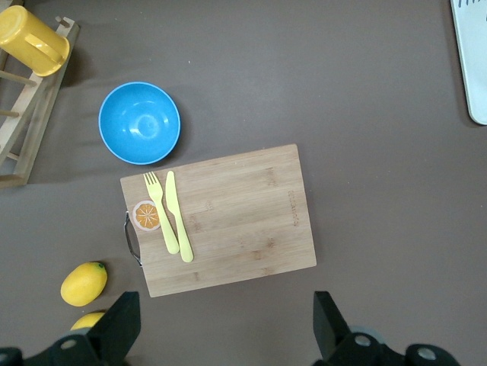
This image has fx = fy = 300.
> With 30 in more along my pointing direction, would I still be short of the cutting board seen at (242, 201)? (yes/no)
No
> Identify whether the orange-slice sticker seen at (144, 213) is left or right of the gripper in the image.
Left
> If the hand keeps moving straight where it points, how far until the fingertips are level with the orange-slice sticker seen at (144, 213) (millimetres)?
About 379 mm
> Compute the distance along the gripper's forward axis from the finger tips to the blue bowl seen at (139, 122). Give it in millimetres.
About 375 mm
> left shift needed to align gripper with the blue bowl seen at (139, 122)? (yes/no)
Yes
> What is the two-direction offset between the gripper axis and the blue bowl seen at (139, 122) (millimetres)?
Left: 180 mm, up: 144 mm
